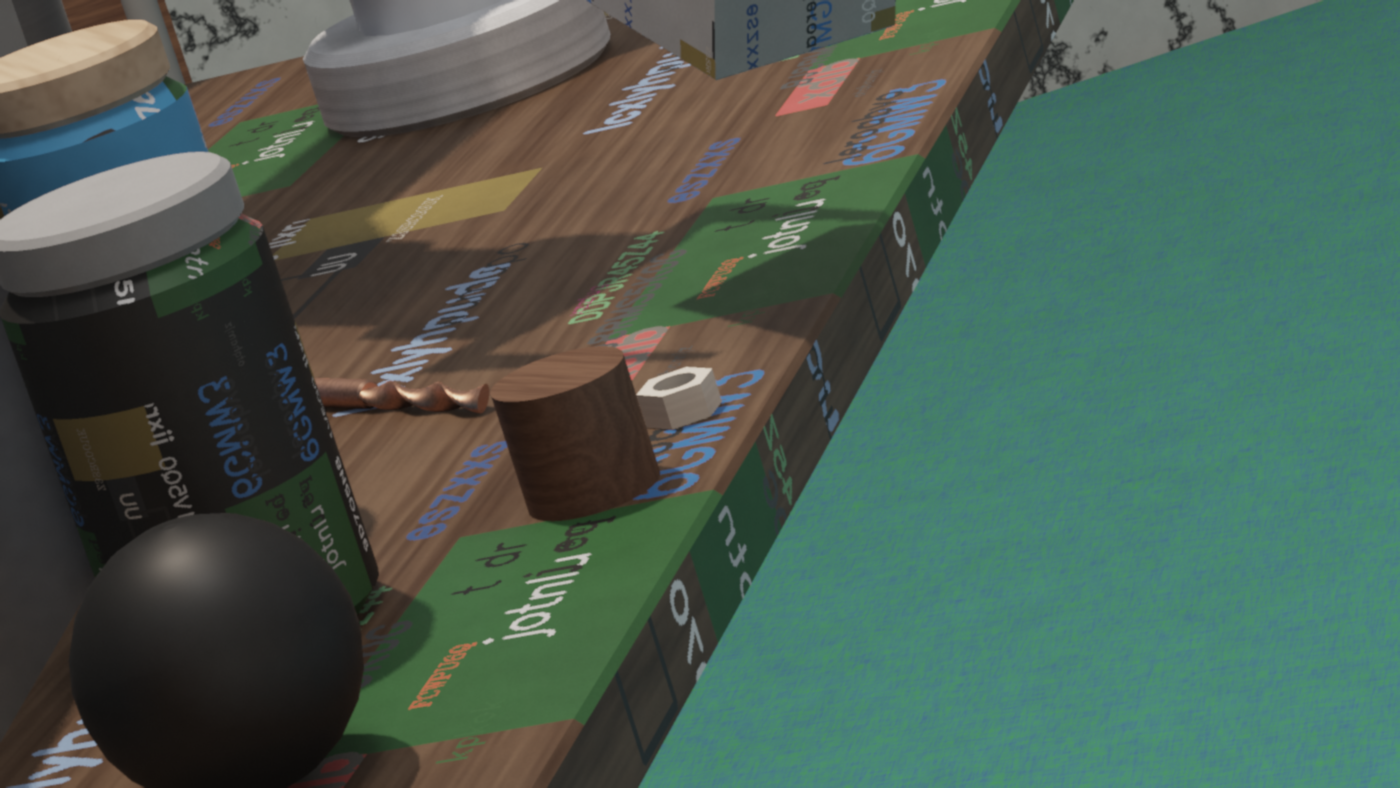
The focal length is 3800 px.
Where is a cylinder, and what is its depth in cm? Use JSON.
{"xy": [575, 433], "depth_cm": 98.7}
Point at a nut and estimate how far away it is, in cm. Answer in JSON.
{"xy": [679, 398], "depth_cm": 104.0}
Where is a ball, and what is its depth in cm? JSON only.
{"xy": [216, 656], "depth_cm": 83.3}
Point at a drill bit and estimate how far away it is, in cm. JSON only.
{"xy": [398, 396], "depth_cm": 113.2}
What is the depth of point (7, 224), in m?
0.947
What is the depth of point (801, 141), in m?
1.306
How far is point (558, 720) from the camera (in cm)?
86.3
